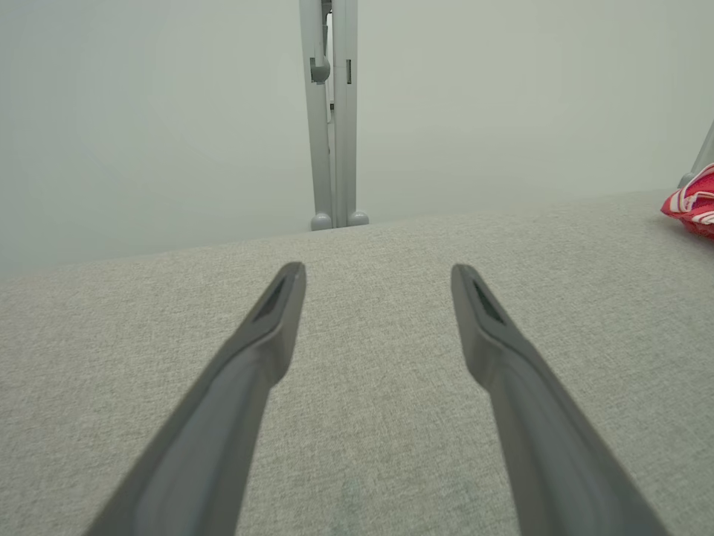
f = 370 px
Quick one: depth of point column 266, row 174? Report lengths in cm. Digits only.
=> 62.0
Of the two, point column 526, row 433 and point column 704, row 328, which is closest to the camera?
=> point column 526, row 433
Could you tell me how far apart point column 19, row 498 and point column 103, row 376 really are? Report lengths in cm. Digits only.
=> 6.6
Is point column 19, row 498 in excess of 30 cm from the lens? (Y/N)
=> N.
What depth does the camera see point column 275, row 423 at? Report lengths in cm. Digits only.
=> 18.4
